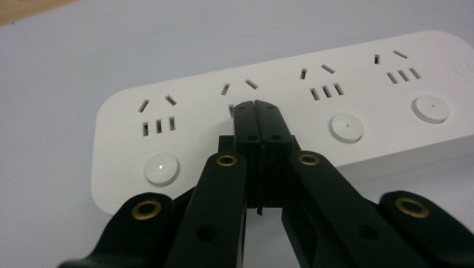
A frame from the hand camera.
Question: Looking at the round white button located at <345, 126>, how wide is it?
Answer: 15 millimeters

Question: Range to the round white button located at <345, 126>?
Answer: 109 millimeters

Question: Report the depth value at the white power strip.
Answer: 118 millimeters

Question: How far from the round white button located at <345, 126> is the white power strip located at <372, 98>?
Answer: 24 millimeters

